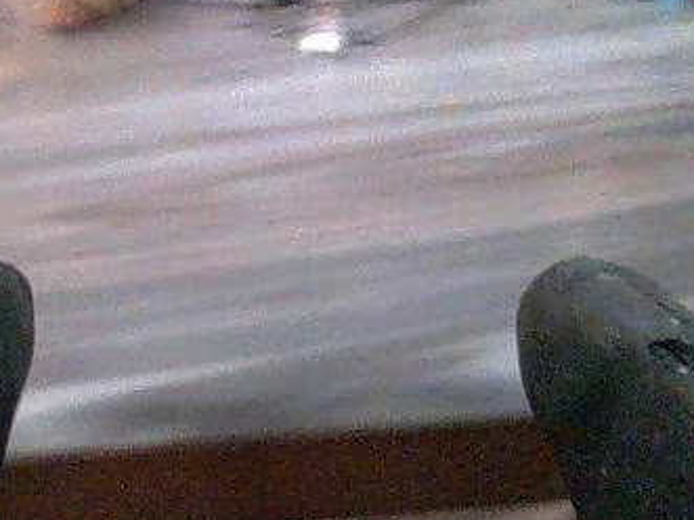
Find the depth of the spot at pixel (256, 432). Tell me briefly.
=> 22.7 cm, roughly.
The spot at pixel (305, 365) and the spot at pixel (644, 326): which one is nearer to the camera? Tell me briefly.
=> That's the spot at pixel (644, 326).
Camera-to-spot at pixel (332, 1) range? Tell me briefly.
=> Close to 59.7 cm.
